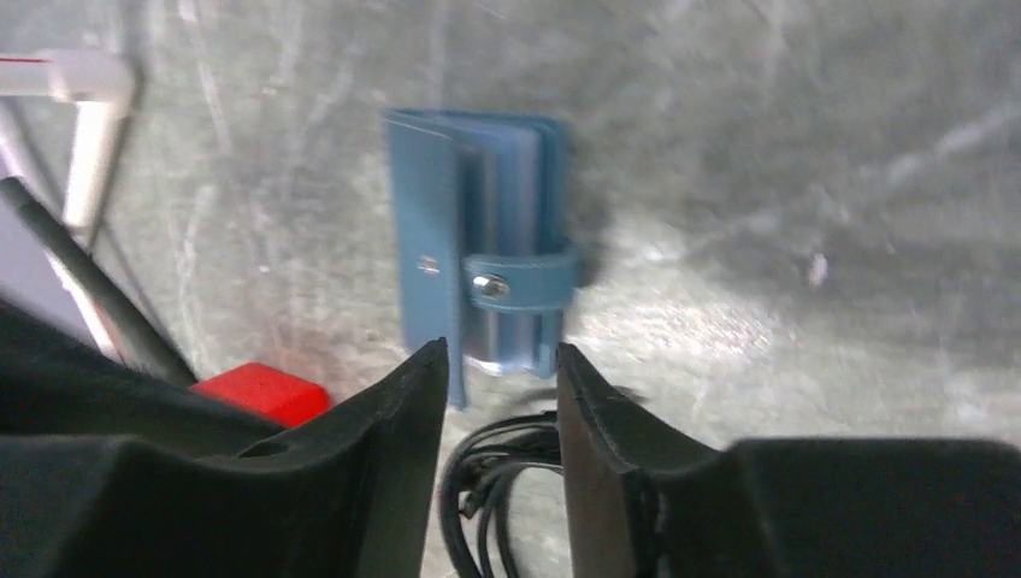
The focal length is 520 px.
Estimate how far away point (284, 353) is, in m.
0.373
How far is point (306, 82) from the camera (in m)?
0.261
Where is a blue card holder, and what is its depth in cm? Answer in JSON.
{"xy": [487, 253], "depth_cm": 18.1}
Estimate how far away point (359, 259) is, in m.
0.280
